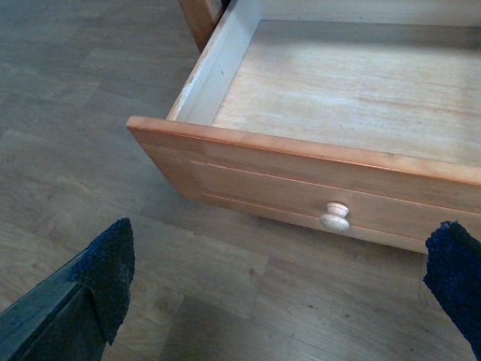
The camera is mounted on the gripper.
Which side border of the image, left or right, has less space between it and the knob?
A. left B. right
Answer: B
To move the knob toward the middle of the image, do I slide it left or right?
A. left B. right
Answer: A
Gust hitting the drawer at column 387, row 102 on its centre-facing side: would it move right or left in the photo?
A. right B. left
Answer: A
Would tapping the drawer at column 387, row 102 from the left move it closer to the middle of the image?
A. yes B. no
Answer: B
